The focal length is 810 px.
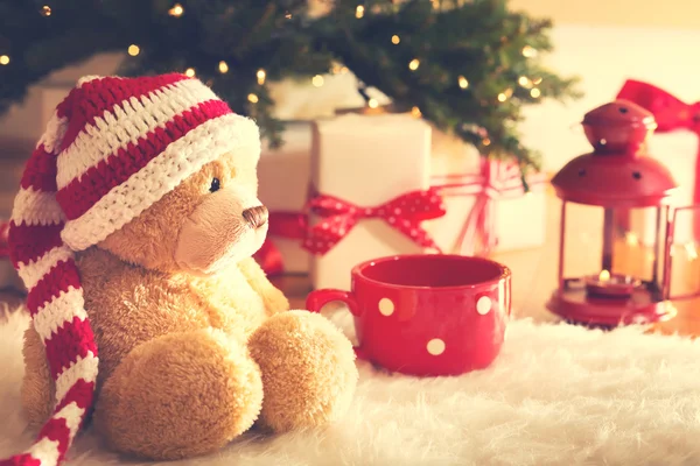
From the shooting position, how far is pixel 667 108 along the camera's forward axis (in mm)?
1036

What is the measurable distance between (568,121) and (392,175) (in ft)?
2.50

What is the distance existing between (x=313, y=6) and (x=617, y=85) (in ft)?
2.39

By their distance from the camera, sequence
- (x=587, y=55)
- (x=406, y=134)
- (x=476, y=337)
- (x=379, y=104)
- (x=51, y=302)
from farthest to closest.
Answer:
(x=587, y=55) → (x=379, y=104) → (x=406, y=134) → (x=476, y=337) → (x=51, y=302)

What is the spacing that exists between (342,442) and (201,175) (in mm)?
215

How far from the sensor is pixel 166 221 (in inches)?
22.6

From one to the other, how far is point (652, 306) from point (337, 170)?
0.38 meters

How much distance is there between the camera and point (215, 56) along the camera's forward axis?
997mm

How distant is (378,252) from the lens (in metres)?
0.96

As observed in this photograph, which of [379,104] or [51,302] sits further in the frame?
[379,104]

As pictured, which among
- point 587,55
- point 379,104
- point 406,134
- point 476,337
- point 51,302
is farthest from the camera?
point 587,55

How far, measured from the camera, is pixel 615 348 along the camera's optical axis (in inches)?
29.9

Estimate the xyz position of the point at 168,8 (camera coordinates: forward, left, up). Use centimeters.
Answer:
(94, 21, 26)

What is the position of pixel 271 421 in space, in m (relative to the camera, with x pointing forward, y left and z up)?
(0.57, 0.06, -0.13)

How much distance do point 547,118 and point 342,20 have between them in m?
0.60

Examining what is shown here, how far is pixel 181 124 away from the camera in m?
0.57

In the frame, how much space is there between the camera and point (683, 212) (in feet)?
3.60

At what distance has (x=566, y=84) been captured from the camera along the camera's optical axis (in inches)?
43.1

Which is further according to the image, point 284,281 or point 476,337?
point 284,281

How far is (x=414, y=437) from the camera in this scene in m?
0.58

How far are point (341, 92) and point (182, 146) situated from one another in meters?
0.67

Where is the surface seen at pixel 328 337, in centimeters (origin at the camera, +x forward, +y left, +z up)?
(59, 2, -8)
